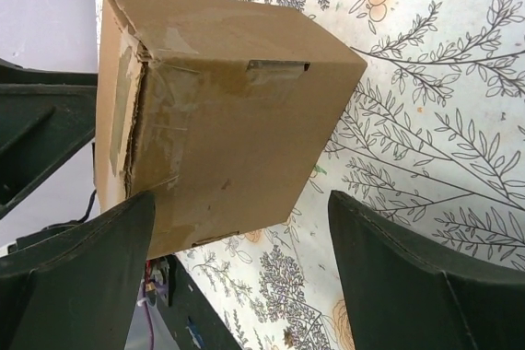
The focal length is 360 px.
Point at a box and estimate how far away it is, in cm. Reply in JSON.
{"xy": [224, 93], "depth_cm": 13.2}
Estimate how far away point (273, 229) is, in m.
0.240
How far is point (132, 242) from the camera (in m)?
0.120
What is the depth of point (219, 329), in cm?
33.1
